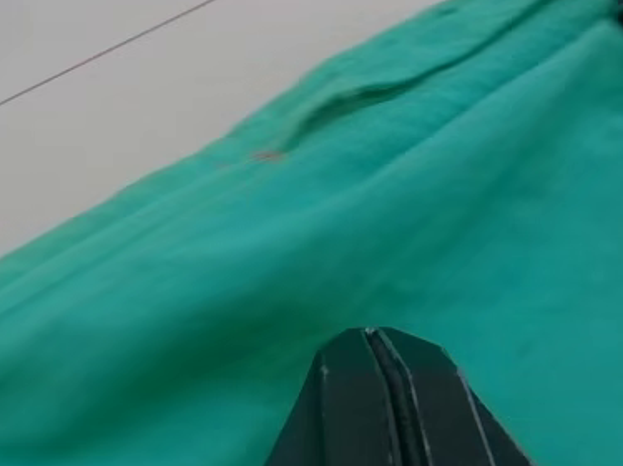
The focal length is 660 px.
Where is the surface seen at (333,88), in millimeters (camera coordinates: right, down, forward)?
(4, -26, 122)

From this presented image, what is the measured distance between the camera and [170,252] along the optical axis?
0.10 meters

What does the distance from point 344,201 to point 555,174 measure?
0.04m

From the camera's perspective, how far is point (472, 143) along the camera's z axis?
111 mm

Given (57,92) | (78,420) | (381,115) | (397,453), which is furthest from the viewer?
(57,92)

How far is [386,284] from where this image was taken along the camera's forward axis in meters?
0.10

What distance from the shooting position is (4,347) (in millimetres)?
88

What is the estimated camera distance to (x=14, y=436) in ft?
0.27

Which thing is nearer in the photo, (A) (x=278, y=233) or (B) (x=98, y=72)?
(A) (x=278, y=233)

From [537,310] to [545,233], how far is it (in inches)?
0.63

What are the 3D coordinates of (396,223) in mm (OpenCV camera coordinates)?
(13, -1, 103)

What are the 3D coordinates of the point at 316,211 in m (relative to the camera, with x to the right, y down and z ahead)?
(0.001, -0.003, 0.101)

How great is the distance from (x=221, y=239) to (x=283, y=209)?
1.1 cm

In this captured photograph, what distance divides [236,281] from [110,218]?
0.03m

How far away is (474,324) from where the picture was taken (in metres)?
0.10

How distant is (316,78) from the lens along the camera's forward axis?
131 mm

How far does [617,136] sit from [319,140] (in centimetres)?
5.9

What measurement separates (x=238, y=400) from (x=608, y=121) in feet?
0.30

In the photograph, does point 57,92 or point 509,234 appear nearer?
point 509,234

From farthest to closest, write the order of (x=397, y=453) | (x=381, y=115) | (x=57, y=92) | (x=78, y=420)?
(x=57, y=92)
(x=381, y=115)
(x=78, y=420)
(x=397, y=453)

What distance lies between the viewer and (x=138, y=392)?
87mm

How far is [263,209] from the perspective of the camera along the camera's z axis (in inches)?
4.09
